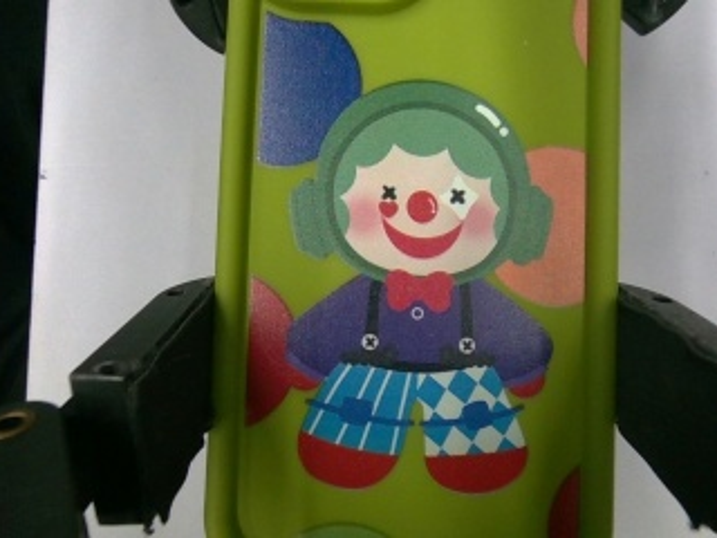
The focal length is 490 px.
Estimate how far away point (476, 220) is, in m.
0.078
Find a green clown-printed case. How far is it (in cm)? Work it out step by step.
Position in the image: (415, 272)
Edges: (218, 266), (615, 270)
Span in the image = √((615 - 218)² + (270 - 266)²) = 397 px
Real span ≈ 6.3 cm
Distance = focal length × real span / span in the image = 490 × 6.3 / 397 = 7.8 cm
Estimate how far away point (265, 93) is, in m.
0.080
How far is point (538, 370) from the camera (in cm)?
7.7
